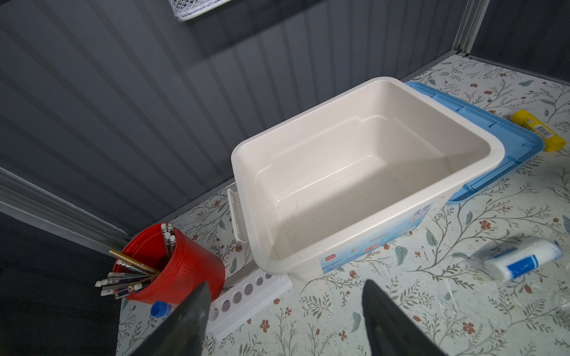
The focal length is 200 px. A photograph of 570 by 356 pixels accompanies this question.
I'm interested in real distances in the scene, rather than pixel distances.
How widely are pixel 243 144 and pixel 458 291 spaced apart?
0.409 meters

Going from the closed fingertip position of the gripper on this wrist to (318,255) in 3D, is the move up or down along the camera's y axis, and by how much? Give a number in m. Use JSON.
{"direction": "down", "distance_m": 0.029}

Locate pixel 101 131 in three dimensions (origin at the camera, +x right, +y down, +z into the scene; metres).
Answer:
(-0.365, -0.086, 0.396)

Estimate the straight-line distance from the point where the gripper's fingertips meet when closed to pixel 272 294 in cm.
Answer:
29.3

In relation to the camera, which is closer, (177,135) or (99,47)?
(99,47)

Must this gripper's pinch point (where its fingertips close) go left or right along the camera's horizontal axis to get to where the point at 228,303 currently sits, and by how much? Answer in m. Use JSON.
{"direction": "left", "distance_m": 0.096}

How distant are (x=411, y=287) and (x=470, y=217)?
16.7 cm

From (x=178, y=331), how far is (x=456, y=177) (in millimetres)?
286

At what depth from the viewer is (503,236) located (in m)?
0.327

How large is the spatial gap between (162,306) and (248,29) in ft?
1.501

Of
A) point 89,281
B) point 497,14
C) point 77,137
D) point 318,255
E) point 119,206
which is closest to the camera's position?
point 318,255

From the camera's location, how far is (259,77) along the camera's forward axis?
46.6cm

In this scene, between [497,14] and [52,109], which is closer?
[52,109]

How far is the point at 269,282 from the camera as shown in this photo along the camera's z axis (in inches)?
13.26

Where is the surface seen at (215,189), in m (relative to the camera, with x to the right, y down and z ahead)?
(-0.202, 0.030, 0.578)

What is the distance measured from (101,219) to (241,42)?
0.531 m

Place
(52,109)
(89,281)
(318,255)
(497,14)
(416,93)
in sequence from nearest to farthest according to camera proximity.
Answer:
(318,255) < (416,93) < (52,109) < (89,281) < (497,14)

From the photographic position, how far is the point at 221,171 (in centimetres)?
58.1

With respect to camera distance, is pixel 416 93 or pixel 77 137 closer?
pixel 416 93

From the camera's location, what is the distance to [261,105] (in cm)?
50.9

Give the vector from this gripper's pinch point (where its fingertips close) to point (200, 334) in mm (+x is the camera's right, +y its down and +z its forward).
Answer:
(-35, 10, -10)

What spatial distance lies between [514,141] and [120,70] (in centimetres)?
77.6

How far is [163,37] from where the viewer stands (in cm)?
35.3

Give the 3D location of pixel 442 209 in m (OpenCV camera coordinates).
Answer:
(0.297, 0.055, 0.377)

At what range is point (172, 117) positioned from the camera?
0.435m

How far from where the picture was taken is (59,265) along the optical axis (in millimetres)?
409

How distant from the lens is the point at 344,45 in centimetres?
50.5
